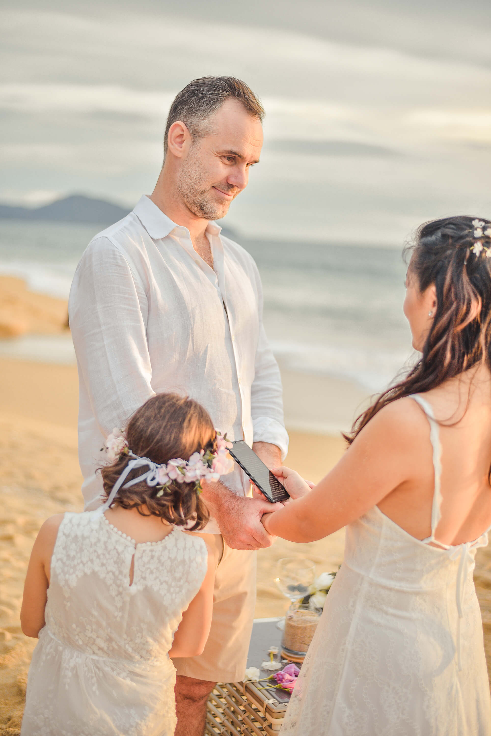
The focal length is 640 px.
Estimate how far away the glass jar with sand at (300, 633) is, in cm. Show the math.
Endpoints: (307, 608), (289, 660)
True span: about 22.5 cm
Span in pixels = sqrt((307 - 289)^2 + (660 - 608)^2) = 55 px
Depth = focal length * true span / span in pixels = 640 * 22.5 / 55 = 261.8 cm
